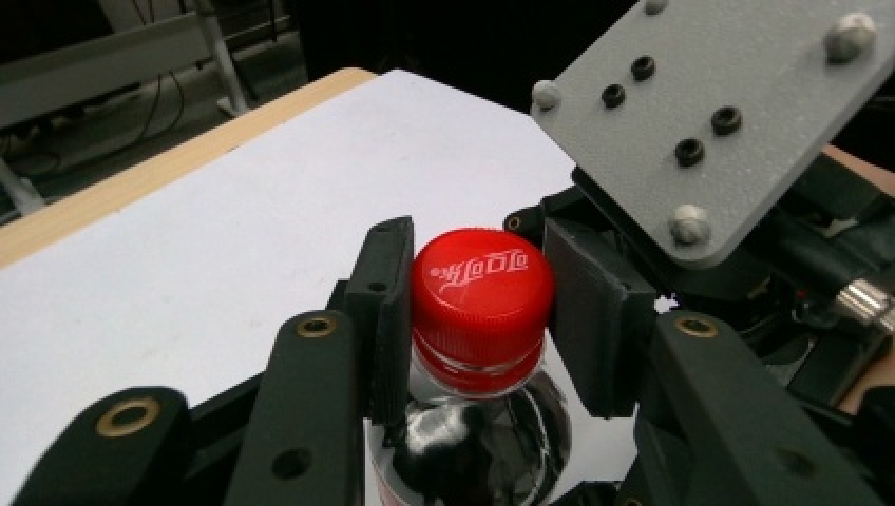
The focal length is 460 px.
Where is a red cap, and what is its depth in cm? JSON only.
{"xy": [482, 275], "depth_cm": 9.5}
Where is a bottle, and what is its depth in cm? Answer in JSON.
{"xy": [475, 448], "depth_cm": 11.9}
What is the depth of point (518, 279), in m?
0.095
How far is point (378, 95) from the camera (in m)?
0.586
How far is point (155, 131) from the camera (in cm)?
155.9
